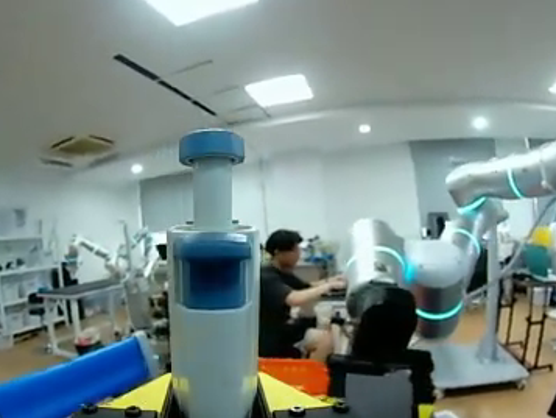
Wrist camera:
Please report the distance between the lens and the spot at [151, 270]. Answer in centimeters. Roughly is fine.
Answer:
Approximately 321 cm
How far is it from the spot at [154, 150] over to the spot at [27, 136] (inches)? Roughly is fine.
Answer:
Approximately 72 in
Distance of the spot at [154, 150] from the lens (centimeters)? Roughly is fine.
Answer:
Approximately 444 cm
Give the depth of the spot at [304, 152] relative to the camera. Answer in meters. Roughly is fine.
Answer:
Approximately 5.57 m
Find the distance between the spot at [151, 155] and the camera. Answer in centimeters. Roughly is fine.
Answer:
Approximately 458 cm
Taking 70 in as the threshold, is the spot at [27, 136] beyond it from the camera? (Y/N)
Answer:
Y
